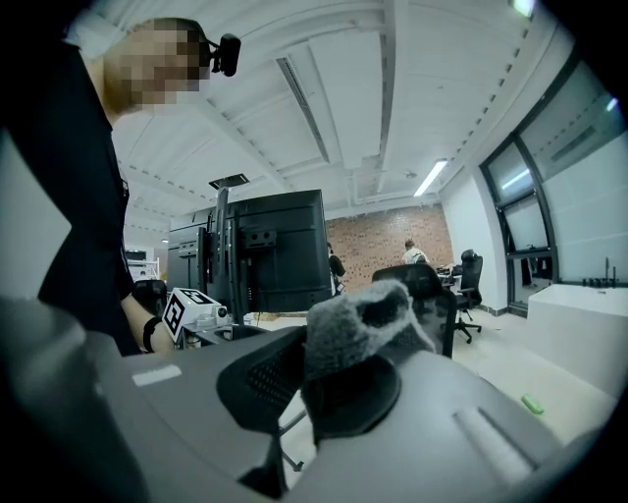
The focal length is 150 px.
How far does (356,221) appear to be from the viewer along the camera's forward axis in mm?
3640

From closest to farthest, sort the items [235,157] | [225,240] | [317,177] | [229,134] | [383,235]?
[225,240]
[229,134]
[235,157]
[317,177]
[383,235]

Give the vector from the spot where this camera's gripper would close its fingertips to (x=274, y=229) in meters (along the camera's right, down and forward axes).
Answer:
(-0.224, -0.183, 0.699)

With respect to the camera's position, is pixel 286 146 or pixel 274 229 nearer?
pixel 274 229

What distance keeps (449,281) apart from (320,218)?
3210 millimetres

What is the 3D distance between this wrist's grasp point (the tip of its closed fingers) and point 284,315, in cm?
423.0

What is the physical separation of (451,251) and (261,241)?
4306 millimetres

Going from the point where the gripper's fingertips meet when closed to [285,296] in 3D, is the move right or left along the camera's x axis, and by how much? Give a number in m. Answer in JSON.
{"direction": "left", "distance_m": 0.154}

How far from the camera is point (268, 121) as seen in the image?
1.386 m

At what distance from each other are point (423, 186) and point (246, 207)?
10.090ft

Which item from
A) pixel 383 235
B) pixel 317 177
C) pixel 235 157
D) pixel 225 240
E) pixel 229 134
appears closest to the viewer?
pixel 225 240

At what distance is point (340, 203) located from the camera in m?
3.708

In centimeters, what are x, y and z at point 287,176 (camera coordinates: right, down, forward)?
(-51.7, -138.0, 248.0)

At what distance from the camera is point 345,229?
3.689m

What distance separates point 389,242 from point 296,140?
293.0 cm

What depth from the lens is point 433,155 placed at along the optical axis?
1998mm

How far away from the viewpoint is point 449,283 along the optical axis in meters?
2.390

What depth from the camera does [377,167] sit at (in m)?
2.408

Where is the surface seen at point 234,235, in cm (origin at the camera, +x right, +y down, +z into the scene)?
(-41.0, -8.7, 68.7)

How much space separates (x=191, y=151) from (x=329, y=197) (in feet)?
9.273

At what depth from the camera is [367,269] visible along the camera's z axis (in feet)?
11.380

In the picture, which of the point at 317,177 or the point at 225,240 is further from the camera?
the point at 317,177

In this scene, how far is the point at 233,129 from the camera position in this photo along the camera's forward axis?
1320 millimetres

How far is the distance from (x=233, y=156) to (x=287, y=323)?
11.688 ft

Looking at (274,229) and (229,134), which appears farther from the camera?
(229,134)

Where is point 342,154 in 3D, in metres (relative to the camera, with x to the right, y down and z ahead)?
(0.359, -1.285, 1.721)

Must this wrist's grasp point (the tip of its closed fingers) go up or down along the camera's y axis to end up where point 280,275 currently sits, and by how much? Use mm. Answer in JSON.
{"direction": "down", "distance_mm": 71}
